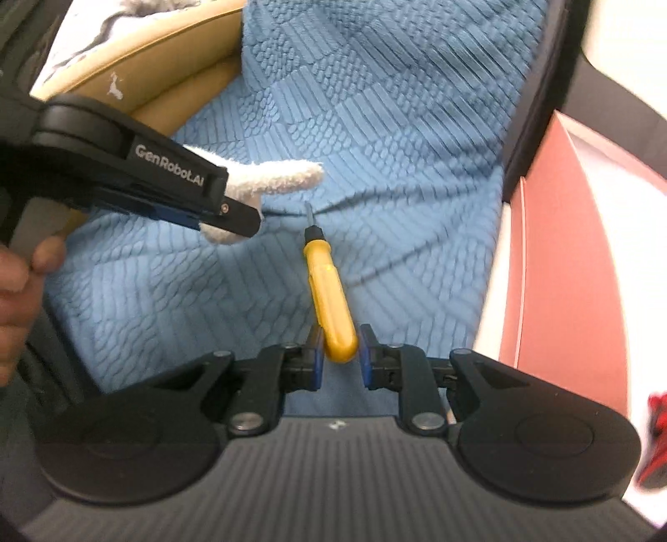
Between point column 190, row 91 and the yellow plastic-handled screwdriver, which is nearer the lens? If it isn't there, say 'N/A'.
the yellow plastic-handled screwdriver

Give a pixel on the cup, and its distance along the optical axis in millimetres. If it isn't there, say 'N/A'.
N/A

